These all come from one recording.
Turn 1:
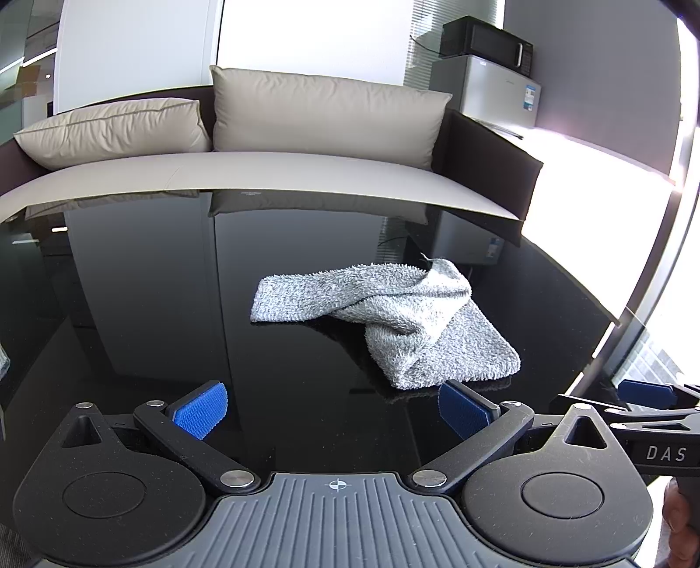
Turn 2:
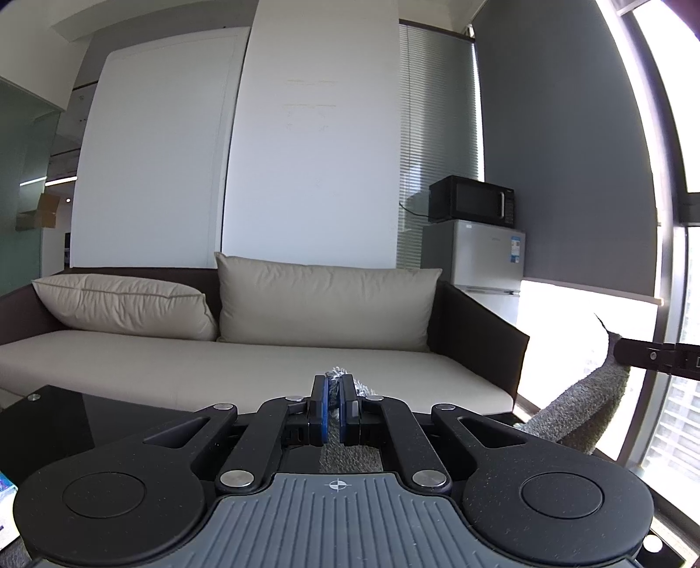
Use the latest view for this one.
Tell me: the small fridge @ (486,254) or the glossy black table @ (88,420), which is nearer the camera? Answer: The glossy black table
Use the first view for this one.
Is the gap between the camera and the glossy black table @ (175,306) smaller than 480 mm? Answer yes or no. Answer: Yes
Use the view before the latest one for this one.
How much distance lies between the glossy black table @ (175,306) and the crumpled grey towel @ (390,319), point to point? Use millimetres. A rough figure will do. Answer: 197 mm
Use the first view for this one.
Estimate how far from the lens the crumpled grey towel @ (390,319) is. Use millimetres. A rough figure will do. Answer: 228 mm
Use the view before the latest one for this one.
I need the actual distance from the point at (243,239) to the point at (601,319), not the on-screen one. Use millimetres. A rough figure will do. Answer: 518 mm
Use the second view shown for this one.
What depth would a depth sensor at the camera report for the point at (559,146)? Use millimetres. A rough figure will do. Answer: 1114 mm
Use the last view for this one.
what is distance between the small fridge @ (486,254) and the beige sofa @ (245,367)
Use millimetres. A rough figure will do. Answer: 1209 mm
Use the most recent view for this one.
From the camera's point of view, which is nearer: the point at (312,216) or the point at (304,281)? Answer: The point at (304,281)
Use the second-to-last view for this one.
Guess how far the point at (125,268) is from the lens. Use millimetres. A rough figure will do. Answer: 324 mm
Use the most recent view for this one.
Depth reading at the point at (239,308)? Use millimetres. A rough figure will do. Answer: 1340 mm
